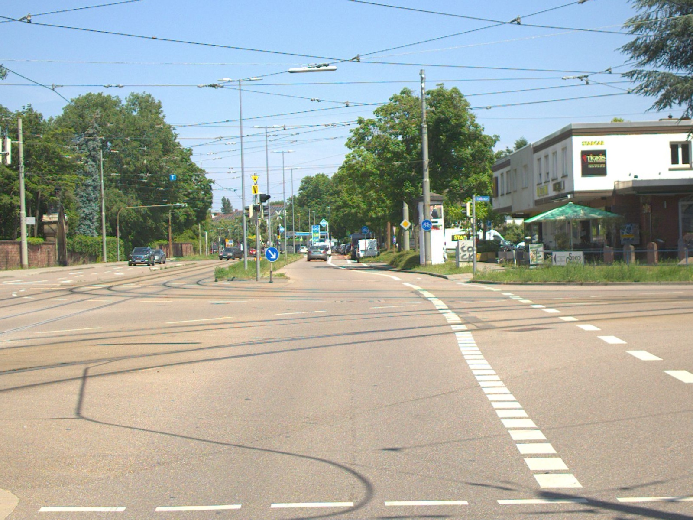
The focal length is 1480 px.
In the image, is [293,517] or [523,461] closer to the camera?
[293,517]

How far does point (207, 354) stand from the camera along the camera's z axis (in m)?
20.2

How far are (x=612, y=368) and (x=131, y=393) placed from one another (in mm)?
5536

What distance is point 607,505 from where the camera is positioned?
860cm

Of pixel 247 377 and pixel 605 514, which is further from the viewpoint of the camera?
pixel 247 377

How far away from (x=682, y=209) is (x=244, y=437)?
61.0 metres

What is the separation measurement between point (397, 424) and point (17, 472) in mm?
3493

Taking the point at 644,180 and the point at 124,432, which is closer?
the point at 124,432

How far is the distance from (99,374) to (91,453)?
6.53m

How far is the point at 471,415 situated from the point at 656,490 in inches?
150

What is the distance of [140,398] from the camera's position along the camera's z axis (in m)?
14.6

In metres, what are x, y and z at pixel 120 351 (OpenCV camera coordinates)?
(-3.23, 1.29, 21.20)

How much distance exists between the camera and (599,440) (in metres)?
11.2

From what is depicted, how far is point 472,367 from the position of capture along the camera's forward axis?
57.4ft

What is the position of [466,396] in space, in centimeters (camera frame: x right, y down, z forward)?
(116, 132, 1443)

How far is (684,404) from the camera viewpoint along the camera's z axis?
13311mm

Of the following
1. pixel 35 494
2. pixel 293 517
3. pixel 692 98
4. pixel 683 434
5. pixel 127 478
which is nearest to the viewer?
pixel 293 517

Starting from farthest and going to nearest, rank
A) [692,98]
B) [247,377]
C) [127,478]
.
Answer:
[692,98] > [247,377] > [127,478]

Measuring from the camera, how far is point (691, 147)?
7315 centimetres

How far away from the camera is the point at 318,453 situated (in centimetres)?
1068

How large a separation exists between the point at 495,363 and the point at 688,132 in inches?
2256

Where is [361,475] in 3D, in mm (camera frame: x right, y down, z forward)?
(95, 1393, 9670)

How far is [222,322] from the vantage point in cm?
2828
